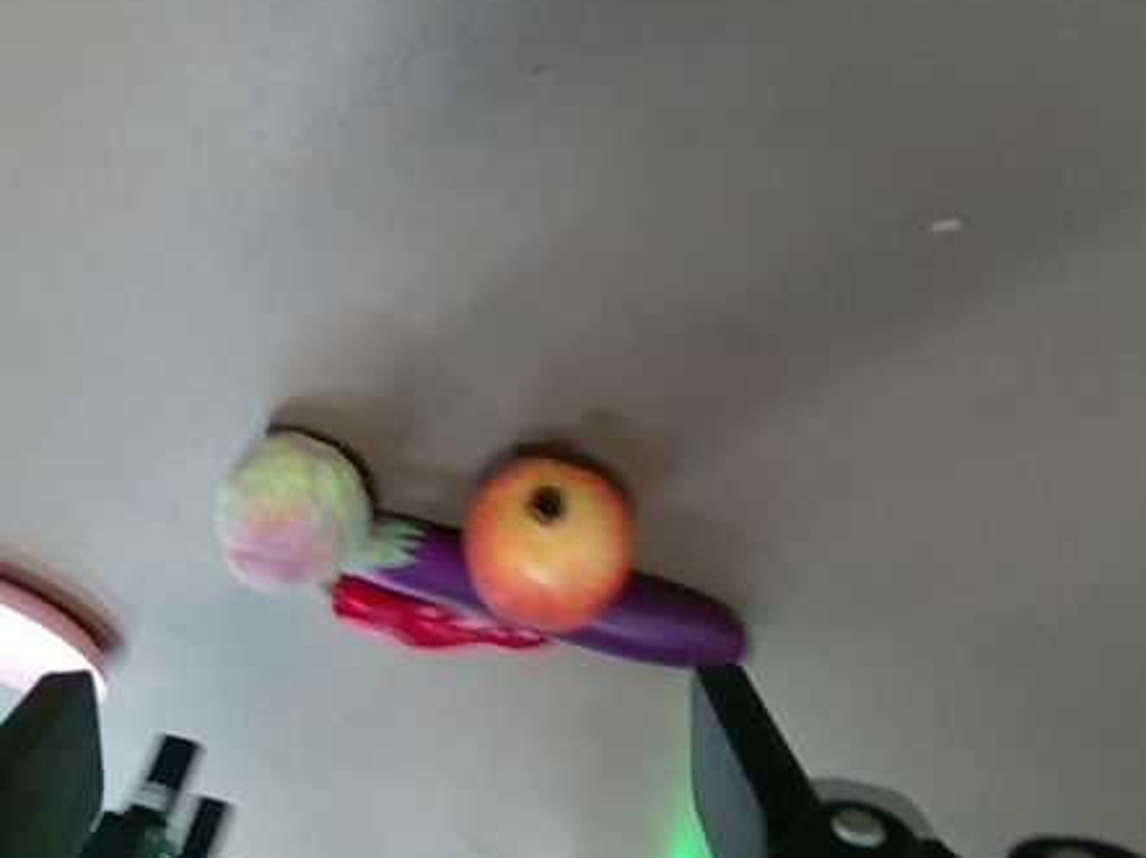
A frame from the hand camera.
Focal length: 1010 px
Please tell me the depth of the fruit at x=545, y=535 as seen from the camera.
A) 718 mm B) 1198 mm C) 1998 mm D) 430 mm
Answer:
D
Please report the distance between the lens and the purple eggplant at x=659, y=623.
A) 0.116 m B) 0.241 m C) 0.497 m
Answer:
C
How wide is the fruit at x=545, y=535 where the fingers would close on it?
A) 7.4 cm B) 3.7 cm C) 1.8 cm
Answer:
A
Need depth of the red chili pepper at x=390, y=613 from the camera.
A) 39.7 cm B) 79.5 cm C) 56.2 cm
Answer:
C
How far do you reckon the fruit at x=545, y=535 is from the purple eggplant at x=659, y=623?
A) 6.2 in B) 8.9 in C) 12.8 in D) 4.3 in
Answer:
D
